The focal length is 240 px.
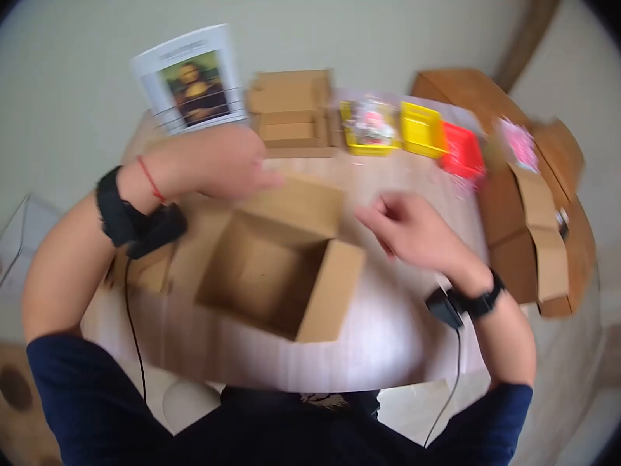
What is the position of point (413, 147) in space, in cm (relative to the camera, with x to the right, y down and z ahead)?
(26.9, -22.1, 55.6)

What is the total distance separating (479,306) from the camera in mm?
214

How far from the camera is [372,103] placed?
46.7 centimetres

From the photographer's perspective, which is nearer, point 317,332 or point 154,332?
point 317,332

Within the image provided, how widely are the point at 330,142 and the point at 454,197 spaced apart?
34.2cm

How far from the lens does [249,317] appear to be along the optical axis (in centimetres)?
41.9

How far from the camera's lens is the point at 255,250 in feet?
1.50

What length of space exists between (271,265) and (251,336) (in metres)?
0.14

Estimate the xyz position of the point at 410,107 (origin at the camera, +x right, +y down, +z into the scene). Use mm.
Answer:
(285, -352, 569)

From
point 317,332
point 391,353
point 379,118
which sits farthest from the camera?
point 379,118

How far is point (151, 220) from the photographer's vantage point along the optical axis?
182 mm

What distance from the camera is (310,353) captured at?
406 millimetres

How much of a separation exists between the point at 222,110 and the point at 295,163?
26.0 cm

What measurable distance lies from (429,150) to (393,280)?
1.154 ft

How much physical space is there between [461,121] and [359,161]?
18.73 inches

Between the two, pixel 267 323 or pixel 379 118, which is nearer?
pixel 267 323

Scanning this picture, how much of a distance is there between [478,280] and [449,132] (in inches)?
21.19

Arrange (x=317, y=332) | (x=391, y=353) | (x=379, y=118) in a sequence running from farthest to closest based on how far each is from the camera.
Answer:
(x=379, y=118), (x=391, y=353), (x=317, y=332)

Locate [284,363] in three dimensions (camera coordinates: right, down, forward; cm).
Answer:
(-4.6, 24.3, 40.0)

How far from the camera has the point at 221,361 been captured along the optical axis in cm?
39.6

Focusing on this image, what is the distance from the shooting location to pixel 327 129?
53.7cm

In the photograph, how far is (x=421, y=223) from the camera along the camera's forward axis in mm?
234
